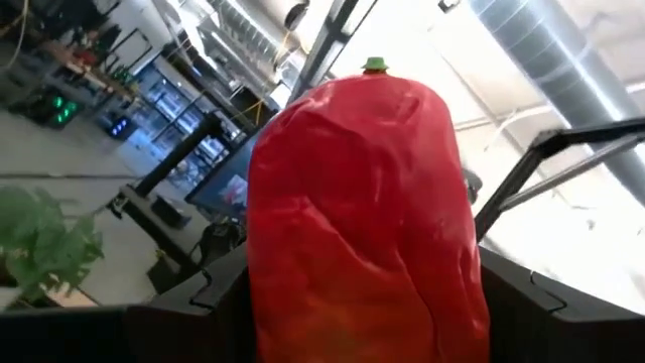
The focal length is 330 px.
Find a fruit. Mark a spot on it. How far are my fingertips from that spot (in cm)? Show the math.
Where the fingertips would meet: pixel (355, 242), depth ≈ 11.0 cm
Fruit: pixel (368, 222), depth ≈ 7.0 cm
Forward = object depth − fingertip depth = 7.0 − 11.0 = -4.0 cm
Right of the fingertips ≈ -0.1 cm
Down from the fingertips ≈ -1.1 cm
Distance = √(forward² + right² + down²) = √((-4.0)² + (-0.1)² + (-1.1)²) = 4.1 cm
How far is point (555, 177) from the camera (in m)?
0.687
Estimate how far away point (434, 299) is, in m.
0.068
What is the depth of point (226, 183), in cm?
112.7
